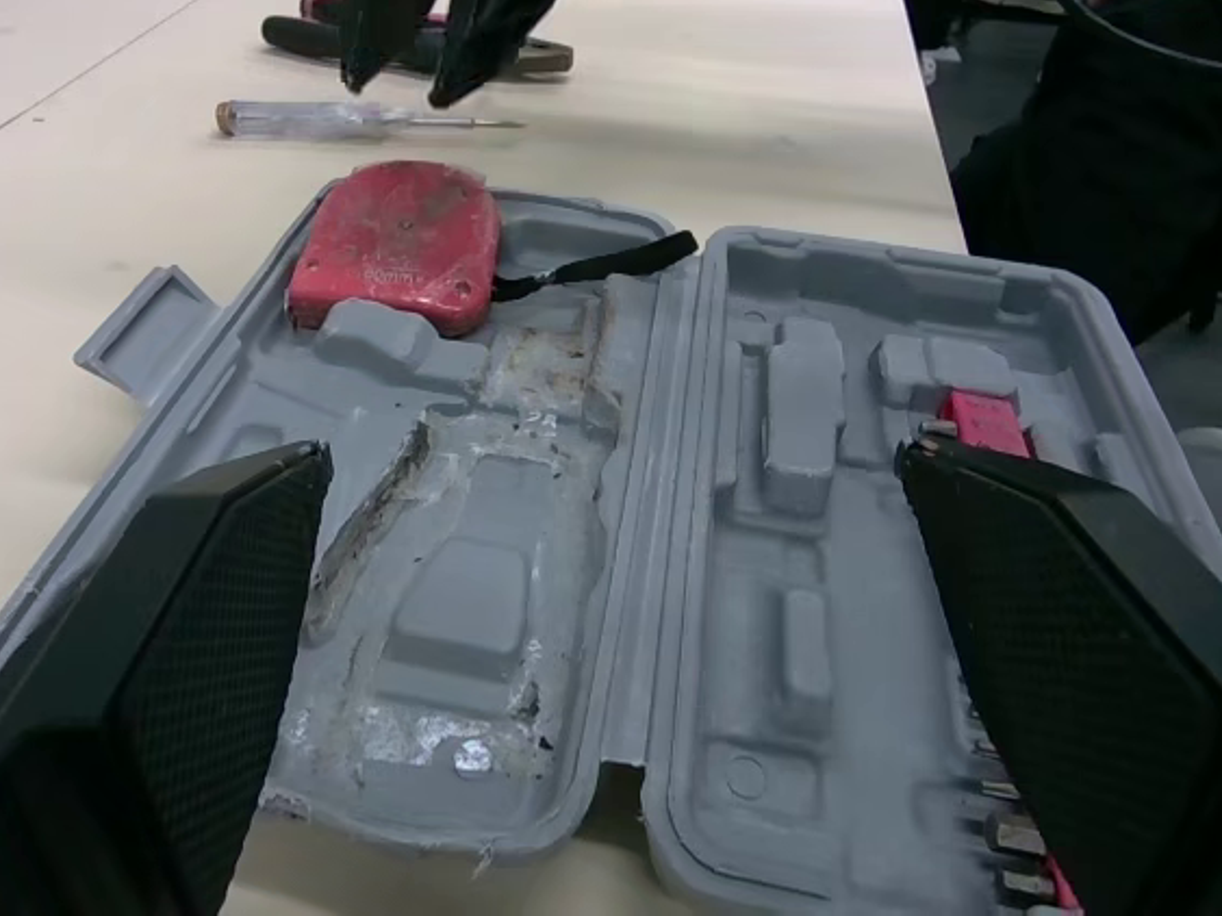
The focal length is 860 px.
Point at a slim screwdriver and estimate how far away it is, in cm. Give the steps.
Position in the image: (359, 120)
Opposite edges: (217, 119), (521, 124)
Apparent size = √((521 - 217)² + (124 - 119)²) = 304 px
Real size ≈ 13.0 cm
Distance from the camera = focal length · real size / apparent size = 860 · 13.0 / 304 = 36.8 cm
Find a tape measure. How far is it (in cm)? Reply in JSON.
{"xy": [396, 246], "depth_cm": 26.1}
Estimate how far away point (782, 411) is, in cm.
21.9
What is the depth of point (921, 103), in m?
0.410
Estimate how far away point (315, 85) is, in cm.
40.6
